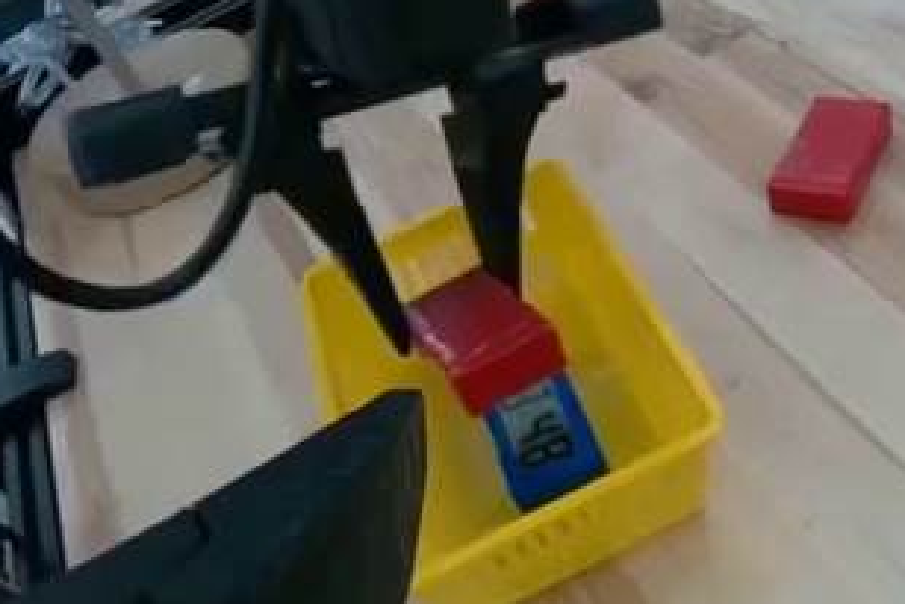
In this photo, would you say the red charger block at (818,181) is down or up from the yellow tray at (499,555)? Up
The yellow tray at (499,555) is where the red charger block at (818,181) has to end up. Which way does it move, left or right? Left
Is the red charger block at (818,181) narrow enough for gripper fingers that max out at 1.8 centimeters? No
